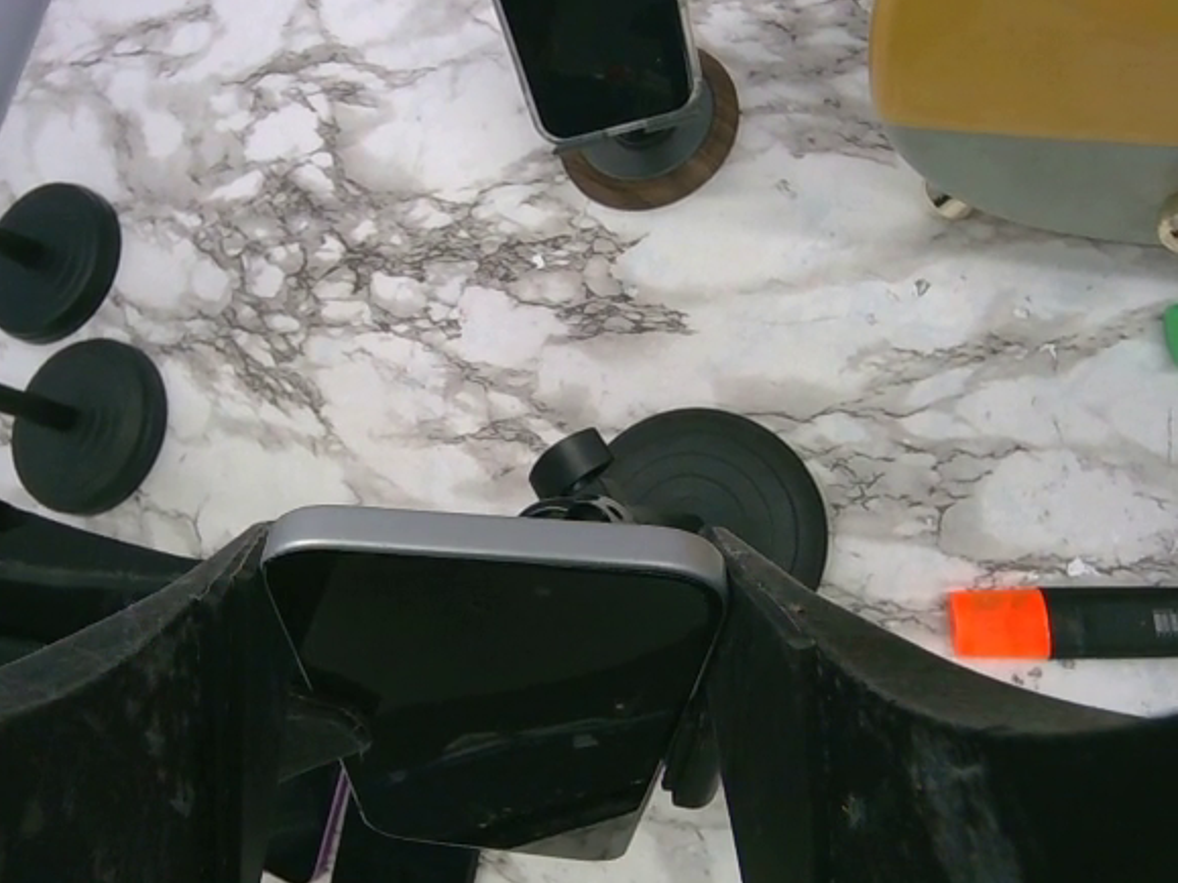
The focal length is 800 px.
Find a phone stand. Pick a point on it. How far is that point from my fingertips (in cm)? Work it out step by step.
Where the fingertips would meet: pixel (501, 550), depth: about 14.9 cm
Phone stand: pixel (641, 169), depth: about 40.2 cm
Forward = object depth - fingertip depth = 40.2 - 14.9 = 25.3 cm
Right of the fingertips: about 6.1 cm
Down from the fingertips: about -15.8 cm
Distance = sqrt(forward^2 + right^2 + down^2) = sqrt(25.3^2 + 6.1^2 + (-15.8)^2) = 30.4 cm
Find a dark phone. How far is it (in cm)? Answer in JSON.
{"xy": [389, 881], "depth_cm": 37.4}
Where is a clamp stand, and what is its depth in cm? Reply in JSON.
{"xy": [49, 265], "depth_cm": 52.3}
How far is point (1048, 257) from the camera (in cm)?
34.1
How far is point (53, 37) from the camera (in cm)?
59.6
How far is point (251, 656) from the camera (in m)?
0.113
